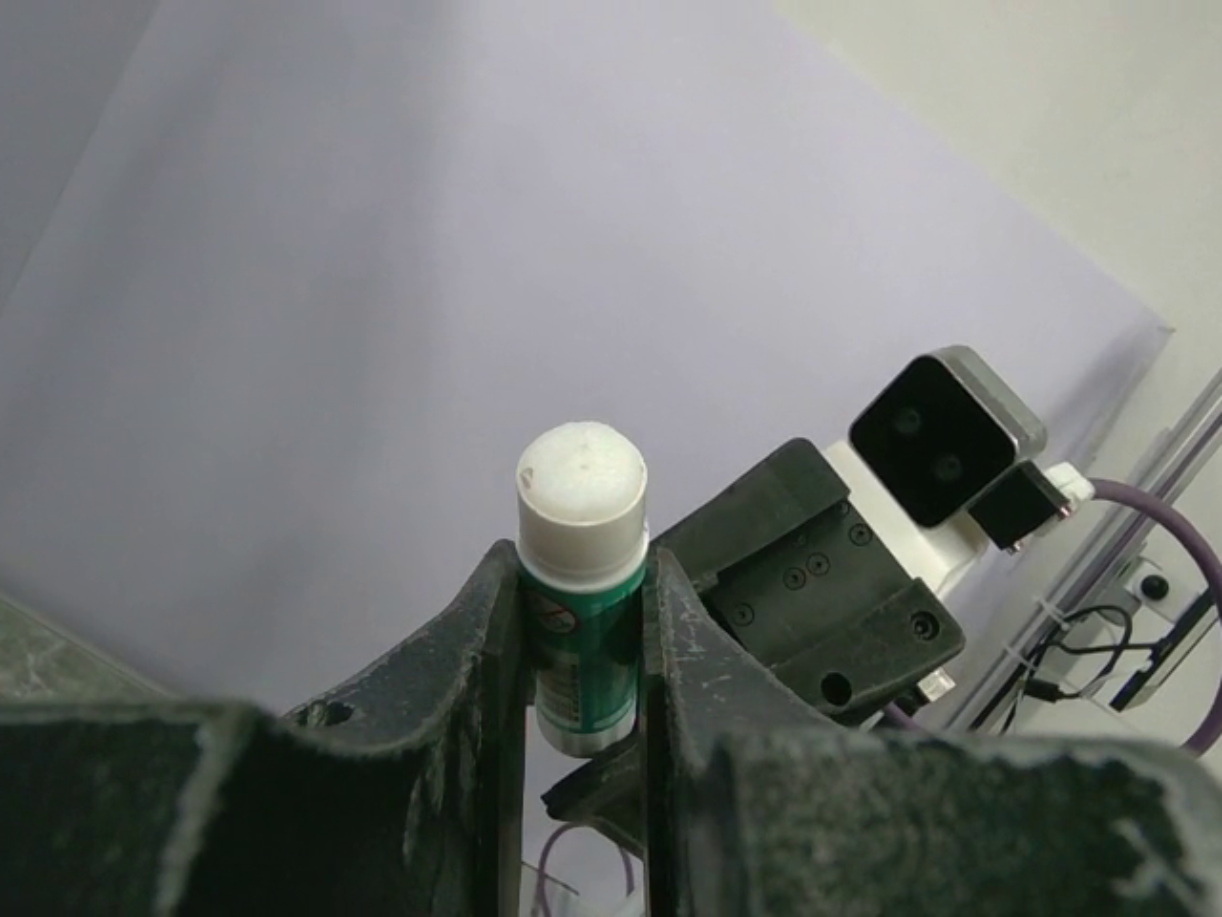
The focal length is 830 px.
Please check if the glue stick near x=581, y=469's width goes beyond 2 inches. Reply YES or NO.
NO

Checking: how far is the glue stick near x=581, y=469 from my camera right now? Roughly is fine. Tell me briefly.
Roughly 4 inches.

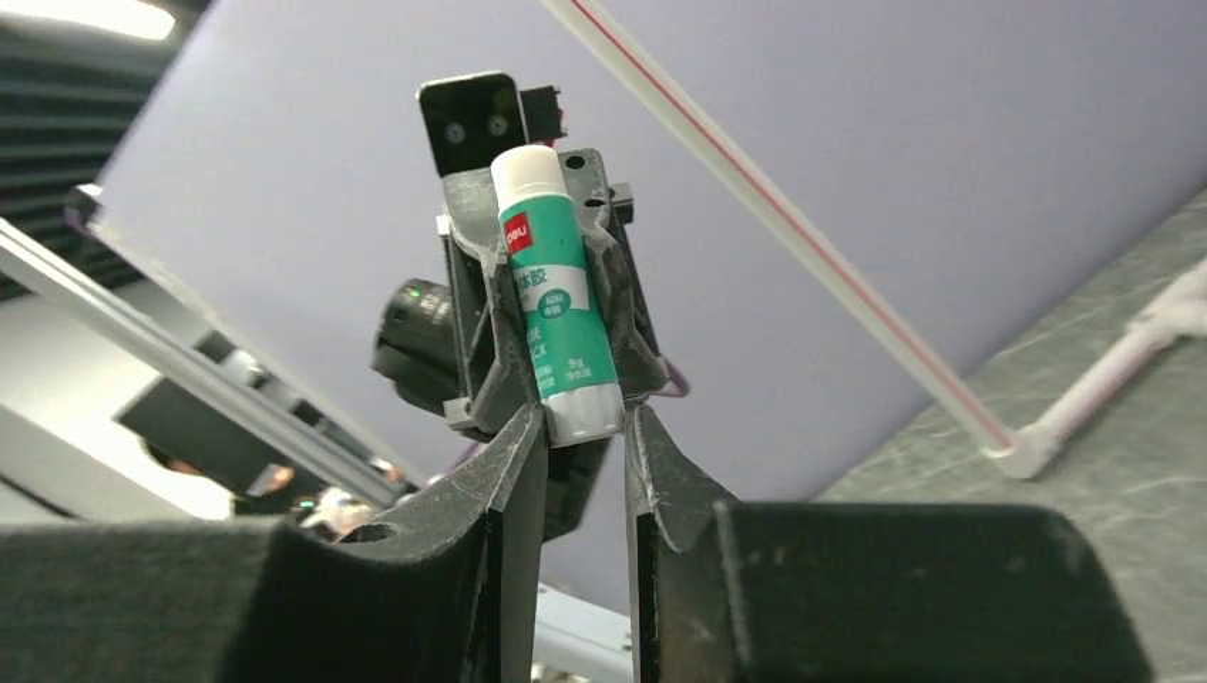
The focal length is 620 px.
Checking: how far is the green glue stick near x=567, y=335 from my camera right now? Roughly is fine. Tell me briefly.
Roughly 6 inches.

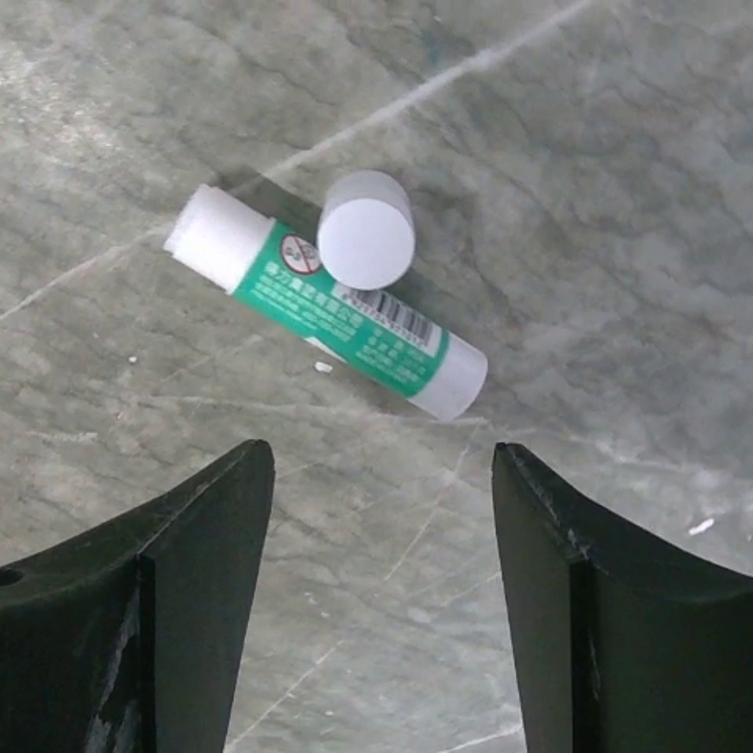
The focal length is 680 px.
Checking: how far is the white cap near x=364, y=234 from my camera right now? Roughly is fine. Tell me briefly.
Roughly 5 inches.

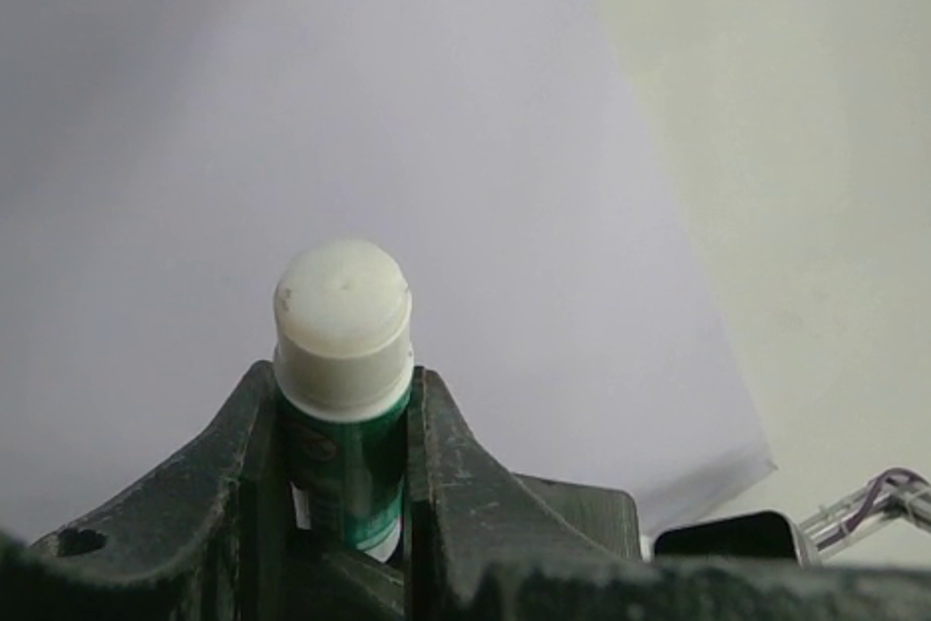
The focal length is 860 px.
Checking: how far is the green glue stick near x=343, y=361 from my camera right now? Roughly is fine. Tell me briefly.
Roughly 4 inches.

